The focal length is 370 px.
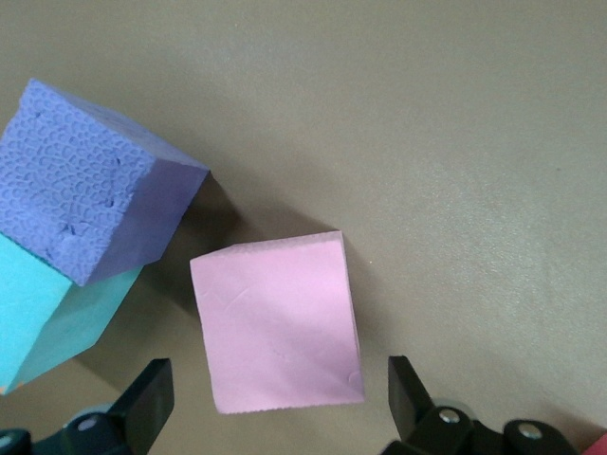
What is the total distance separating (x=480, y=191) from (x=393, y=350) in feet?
0.30

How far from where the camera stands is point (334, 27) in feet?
0.60

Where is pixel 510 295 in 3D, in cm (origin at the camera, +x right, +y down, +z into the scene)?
(10.4, 3.4, 18.5)

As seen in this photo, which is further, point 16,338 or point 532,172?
point 532,172

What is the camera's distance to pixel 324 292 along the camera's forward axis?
0.13 m

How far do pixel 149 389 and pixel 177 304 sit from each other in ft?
0.26

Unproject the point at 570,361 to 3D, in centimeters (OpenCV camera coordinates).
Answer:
(13.4, 6.7, 18.4)

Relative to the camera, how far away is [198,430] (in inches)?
8.18

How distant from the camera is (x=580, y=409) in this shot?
7.30 inches

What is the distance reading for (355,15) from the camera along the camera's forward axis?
0.18 metres

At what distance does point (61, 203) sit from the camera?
0.440 feet

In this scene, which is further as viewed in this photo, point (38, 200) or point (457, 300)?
point (457, 300)

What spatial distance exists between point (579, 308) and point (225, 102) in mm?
208

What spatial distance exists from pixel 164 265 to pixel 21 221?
0.250 feet

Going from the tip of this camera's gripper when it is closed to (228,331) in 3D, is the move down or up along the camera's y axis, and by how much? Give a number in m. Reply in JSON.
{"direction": "up", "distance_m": 0.023}

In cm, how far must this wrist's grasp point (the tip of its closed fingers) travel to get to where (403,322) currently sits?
6.8

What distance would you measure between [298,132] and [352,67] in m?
0.04

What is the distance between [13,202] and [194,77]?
0.10 metres

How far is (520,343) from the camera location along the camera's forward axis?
18.6cm

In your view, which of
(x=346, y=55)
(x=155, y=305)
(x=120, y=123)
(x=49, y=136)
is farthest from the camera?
(x=155, y=305)

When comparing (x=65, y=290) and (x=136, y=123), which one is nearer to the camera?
(x=65, y=290)

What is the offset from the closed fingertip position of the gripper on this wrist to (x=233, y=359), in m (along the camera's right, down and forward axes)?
(-0.015, -0.013, -0.033)

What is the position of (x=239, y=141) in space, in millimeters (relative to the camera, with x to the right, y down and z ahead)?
(-35, -46, 192)

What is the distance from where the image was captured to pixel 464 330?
0.618ft

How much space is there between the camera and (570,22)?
172mm

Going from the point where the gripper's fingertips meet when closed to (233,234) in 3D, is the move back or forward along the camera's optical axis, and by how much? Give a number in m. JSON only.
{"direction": "forward", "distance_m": 0.033}

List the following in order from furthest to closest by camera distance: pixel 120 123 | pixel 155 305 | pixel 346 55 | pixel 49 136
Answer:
1. pixel 155 305
2. pixel 346 55
3. pixel 120 123
4. pixel 49 136
